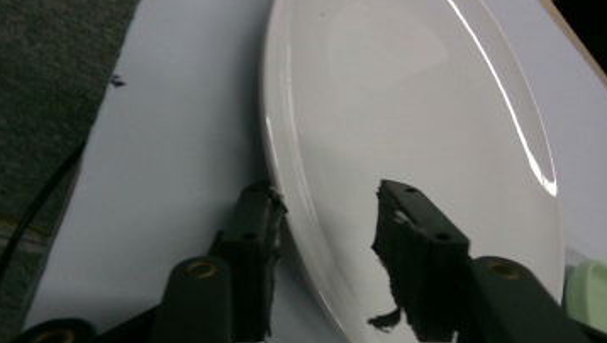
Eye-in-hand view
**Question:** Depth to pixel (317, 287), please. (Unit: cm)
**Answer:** Approx. 8.8 cm.

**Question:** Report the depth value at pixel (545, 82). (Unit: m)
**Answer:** Approx. 0.321 m.

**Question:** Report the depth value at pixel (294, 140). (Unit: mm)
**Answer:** Approx. 94 mm.

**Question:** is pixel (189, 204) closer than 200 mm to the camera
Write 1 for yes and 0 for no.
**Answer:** 1

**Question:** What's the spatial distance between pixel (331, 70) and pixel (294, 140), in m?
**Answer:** Approx. 0.058 m.

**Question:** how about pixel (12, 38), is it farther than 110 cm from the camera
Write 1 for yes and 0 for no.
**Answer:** 0

